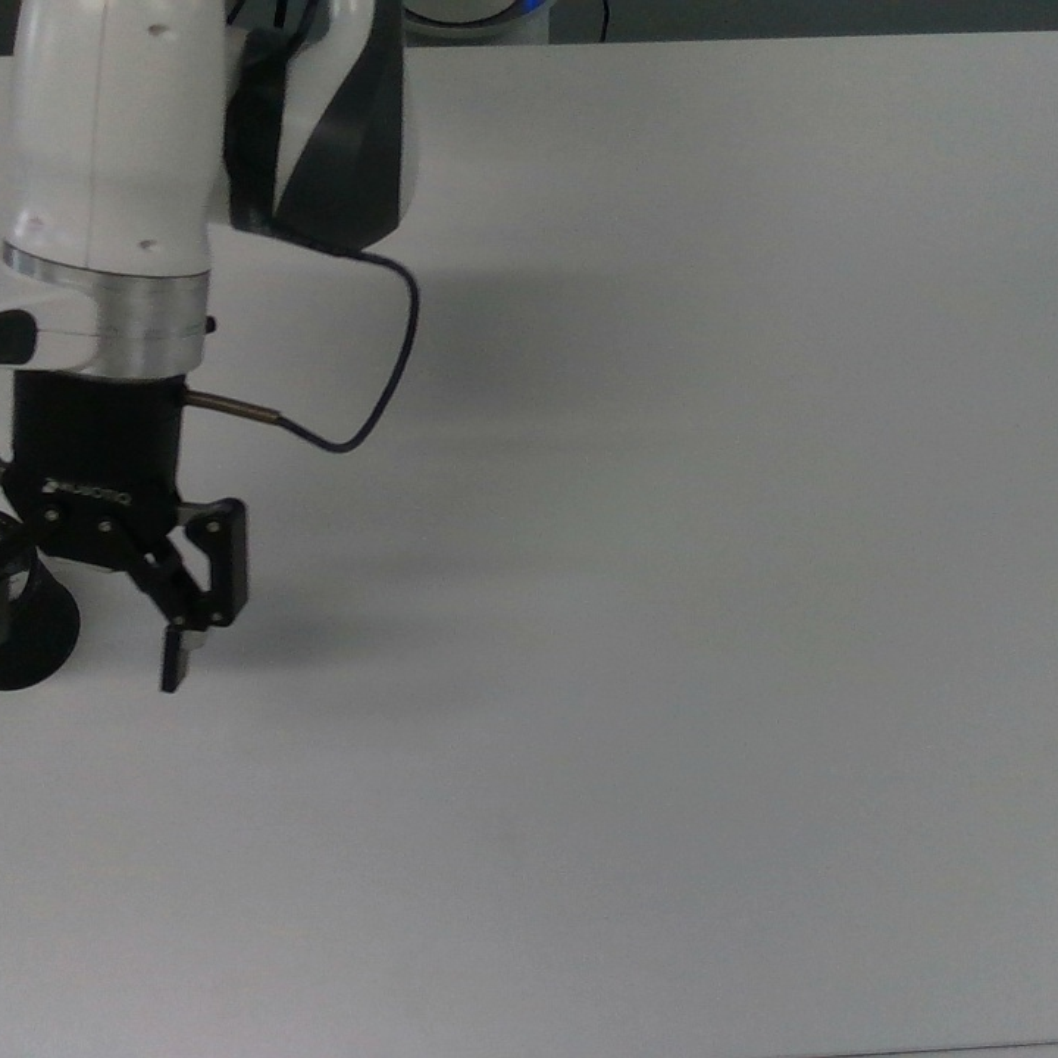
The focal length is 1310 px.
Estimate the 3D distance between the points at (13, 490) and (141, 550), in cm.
6.6
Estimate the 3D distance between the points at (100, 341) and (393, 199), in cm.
16.4
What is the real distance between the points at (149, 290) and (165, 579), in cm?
14.7
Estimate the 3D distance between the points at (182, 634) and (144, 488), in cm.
7.7
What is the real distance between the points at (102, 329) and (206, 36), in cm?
12.8
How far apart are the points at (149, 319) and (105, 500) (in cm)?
10.2
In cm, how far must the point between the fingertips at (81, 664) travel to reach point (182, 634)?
6.2
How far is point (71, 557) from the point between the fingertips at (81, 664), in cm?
6.5
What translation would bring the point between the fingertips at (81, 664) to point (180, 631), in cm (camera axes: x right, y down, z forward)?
5.7, -1.9, -2.5
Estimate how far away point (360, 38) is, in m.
0.622
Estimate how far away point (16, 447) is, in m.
0.594
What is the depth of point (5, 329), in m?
0.535
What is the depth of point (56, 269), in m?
0.545
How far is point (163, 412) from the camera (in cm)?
59.5
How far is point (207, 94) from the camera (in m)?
0.541
